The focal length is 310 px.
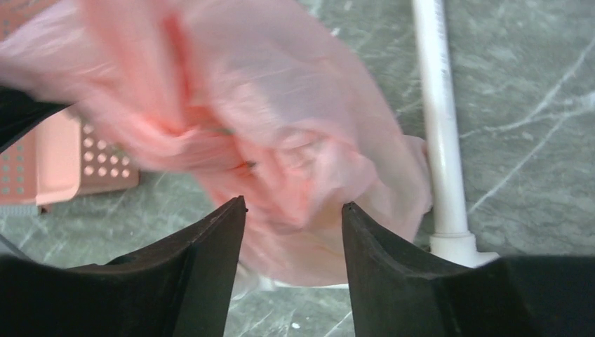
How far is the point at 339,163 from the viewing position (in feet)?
0.43

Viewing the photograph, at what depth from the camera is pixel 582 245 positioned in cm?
24.0

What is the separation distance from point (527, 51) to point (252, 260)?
285mm

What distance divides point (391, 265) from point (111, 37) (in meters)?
0.14

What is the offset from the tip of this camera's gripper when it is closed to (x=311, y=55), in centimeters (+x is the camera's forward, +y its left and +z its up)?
(0.2, -1.0, 7.4)

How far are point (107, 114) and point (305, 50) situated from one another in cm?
9.9

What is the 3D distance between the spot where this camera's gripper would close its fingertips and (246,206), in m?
0.03

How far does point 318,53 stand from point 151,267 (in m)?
0.13

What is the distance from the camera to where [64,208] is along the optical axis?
42.1 centimetres

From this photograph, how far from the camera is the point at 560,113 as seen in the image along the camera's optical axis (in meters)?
0.25

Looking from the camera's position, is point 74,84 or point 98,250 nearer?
point 74,84

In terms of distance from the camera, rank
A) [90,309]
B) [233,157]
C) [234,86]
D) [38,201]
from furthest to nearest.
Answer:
[38,201], [233,157], [234,86], [90,309]

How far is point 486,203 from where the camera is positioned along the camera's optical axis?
26.3cm

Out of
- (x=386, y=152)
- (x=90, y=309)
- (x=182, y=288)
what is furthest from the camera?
(x=386, y=152)

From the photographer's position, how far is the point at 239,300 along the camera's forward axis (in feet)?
1.08

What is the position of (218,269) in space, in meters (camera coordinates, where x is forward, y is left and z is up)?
(0.107, 0.030, -0.036)

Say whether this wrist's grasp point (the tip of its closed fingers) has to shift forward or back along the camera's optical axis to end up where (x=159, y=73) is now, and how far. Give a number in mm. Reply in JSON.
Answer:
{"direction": "back", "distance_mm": 22}

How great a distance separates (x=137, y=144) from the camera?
139 millimetres

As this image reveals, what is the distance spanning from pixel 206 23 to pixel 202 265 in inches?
3.76

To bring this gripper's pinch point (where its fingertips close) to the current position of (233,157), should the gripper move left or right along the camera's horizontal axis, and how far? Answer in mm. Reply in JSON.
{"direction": "left", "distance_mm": 29}

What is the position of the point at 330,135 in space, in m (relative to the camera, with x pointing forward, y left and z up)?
(0.133, -0.012, 0.014)

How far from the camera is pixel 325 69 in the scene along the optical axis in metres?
0.15

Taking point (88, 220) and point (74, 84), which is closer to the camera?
point (74, 84)

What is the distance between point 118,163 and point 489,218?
388 mm

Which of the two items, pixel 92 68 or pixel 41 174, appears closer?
pixel 92 68

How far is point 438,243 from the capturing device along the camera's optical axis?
245mm

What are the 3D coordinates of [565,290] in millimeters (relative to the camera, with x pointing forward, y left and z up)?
(31, -27, -13)
